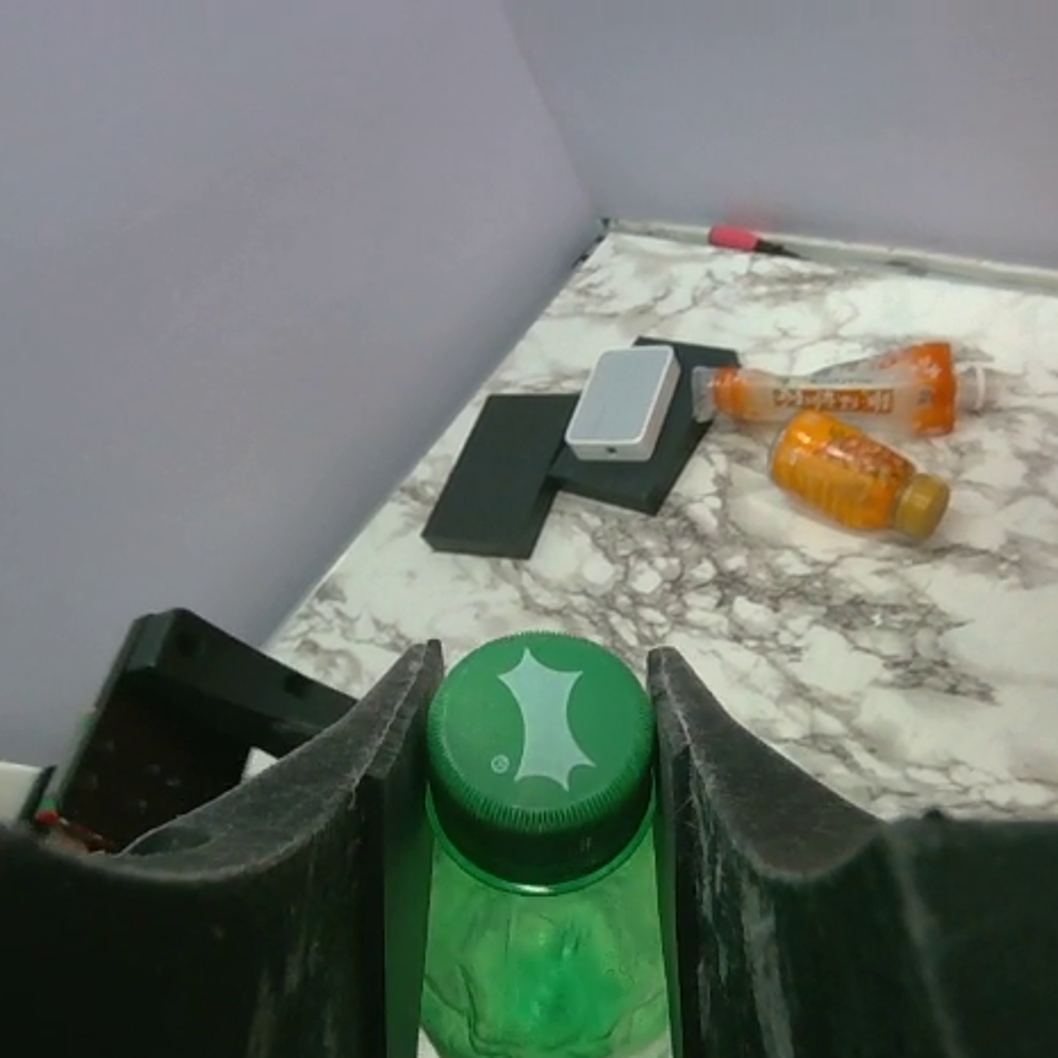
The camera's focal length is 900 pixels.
If this photo were flipped vertically, which side of the orange bottle located at (x=829, y=465) would the green bottle located at (x=547, y=972) appear on, right or left? -> left
If someone said the stray bottle located at (x=911, y=387) is to the right of the green bottle located at (x=547, y=972) in this photo, would they be wrong? -> no
Which vertical line of a 3x3 composition grid lies closer to the stray bottle located at (x=911, y=387): left or right? -> right
